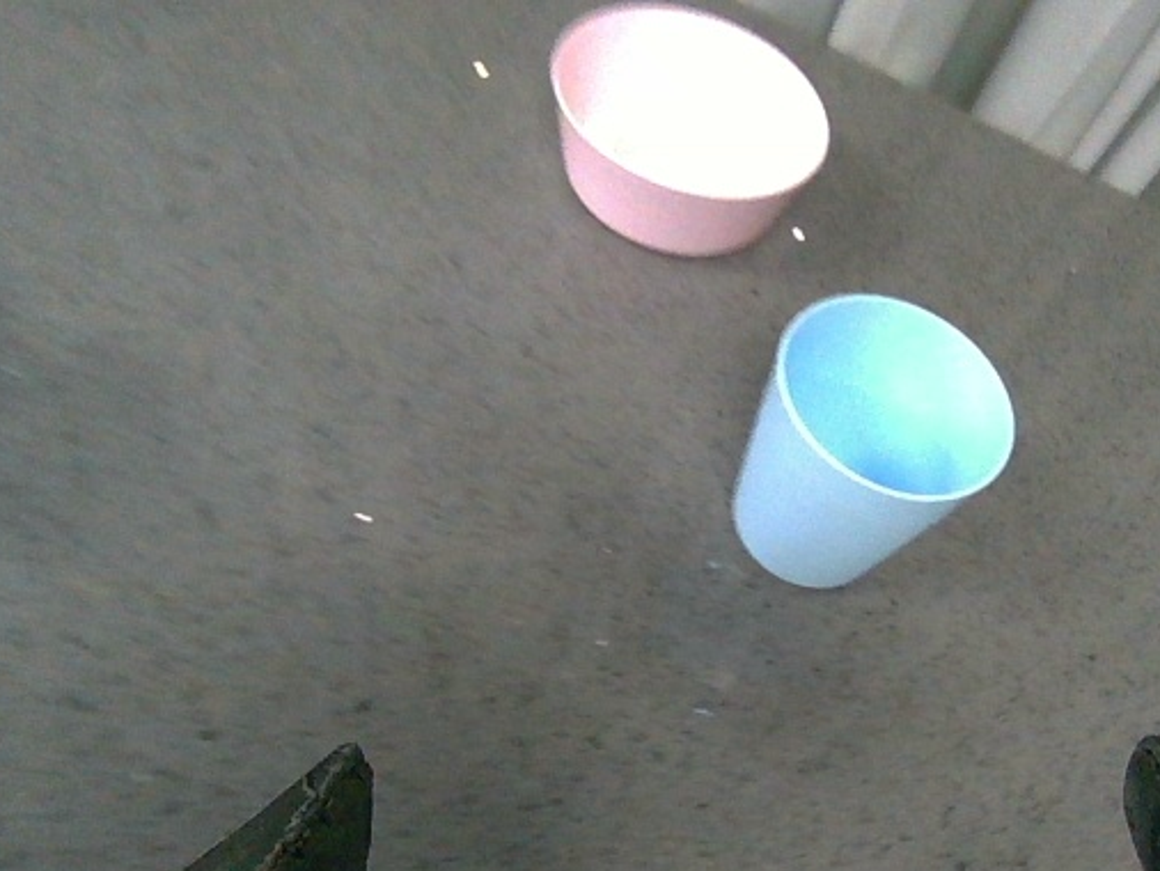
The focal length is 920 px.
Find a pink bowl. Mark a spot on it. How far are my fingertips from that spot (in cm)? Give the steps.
Where the fingertips would meet: at (741, 766), depth ≈ 10.0 cm
Pink bowl: at (693, 124), depth ≈ 44.4 cm
Forward = object depth - fingertip depth = 44.4 - 10.0 = 34.4 cm
Right of the fingertips ≈ 0.4 cm
Down from the fingertips ≈ -23.6 cm
Total distance = sqrt(forward^2 + right^2 + down^2) = sqrt(34.4^2 + 0.4^2 + (-23.6)^2) = 41.7 cm
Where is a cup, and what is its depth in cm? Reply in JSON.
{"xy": [886, 422], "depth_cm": 32.0}
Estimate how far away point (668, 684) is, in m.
0.30
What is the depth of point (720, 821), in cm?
28.6
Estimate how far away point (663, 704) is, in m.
0.30
